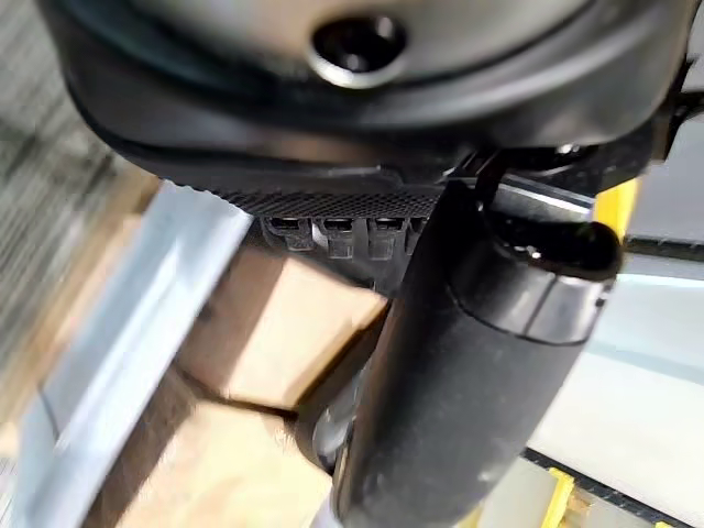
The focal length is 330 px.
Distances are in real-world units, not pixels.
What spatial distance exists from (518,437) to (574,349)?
0.024 m

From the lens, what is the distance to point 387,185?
0.214 ft

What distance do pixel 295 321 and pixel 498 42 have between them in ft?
1.243

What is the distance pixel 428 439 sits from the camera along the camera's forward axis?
0.074m

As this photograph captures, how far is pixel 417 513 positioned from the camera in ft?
0.272

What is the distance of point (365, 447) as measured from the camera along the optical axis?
84 mm

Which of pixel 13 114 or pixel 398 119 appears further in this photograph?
pixel 13 114

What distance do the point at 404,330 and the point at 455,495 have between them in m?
0.043

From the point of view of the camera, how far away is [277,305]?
37.9 centimetres

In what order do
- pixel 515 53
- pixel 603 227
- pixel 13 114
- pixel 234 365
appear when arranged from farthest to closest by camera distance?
pixel 13 114, pixel 234 365, pixel 603 227, pixel 515 53

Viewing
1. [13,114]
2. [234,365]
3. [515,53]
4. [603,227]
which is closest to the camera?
[515,53]

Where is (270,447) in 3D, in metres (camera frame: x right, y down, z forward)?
(-0.120, 0.209, 0.410)

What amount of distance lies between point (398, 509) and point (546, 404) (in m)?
0.045

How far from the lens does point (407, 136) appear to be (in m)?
0.050

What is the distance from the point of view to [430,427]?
0.073 m

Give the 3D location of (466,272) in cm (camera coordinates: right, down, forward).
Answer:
(1.8, -0.1, 6.1)

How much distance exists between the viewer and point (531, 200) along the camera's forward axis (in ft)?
0.201

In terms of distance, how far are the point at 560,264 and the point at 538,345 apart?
1.6 centimetres

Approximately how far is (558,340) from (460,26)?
0.053 meters

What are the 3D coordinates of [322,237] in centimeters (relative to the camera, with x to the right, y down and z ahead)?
(-2.0, -1.8, 14.8)

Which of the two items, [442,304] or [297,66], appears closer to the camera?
[297,66]

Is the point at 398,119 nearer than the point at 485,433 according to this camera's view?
Yes

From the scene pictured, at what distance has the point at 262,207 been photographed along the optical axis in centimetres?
10.2
